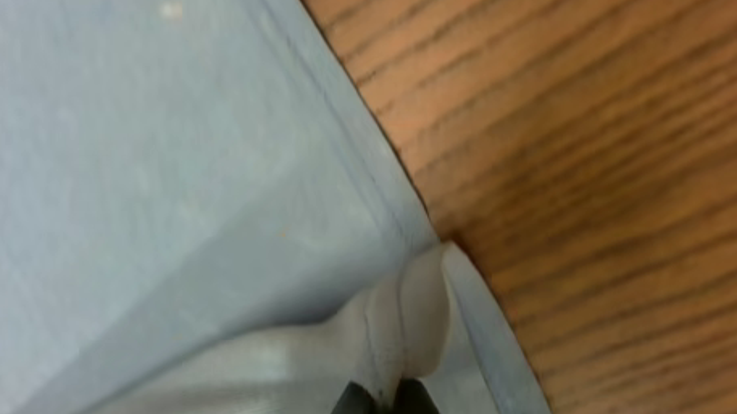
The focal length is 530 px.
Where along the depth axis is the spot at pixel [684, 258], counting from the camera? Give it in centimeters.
14.4 cm
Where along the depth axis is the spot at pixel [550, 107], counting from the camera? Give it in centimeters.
14.5 cm
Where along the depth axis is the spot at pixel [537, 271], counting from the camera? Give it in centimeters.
15.2 cm
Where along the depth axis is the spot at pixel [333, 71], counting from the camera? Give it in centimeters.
15.5 cm
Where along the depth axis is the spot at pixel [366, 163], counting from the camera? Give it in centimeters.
15.6 cm
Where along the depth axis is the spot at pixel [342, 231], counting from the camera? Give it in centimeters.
16.0 cm
